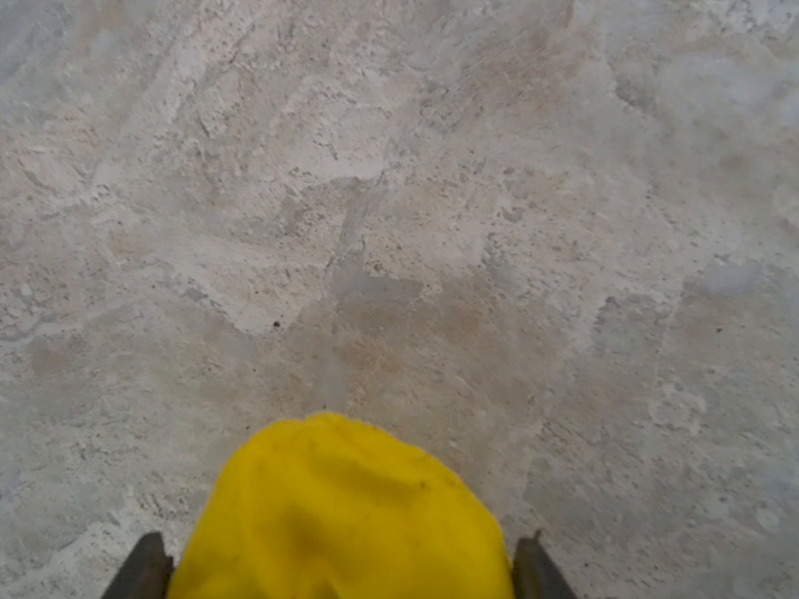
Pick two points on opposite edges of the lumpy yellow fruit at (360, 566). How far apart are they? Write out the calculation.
Actual size ≈ 4.7 cm
Endpoints: (178, 566), (509, 566)
Apparent size = 509 - 178 = 331 px
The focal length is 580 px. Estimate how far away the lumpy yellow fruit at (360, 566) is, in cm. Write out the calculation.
Depth = focal length × actual size / apparent size = 580 × 4.7 / 331 = 8.2 cm
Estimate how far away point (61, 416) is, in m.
0.14
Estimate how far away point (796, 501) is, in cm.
13.7
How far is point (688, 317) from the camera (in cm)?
14.7
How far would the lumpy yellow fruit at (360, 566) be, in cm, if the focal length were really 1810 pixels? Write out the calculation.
Depth = focal length × actual size / apparent size = 1810 × 4.7 / 331 = 25.7 cm
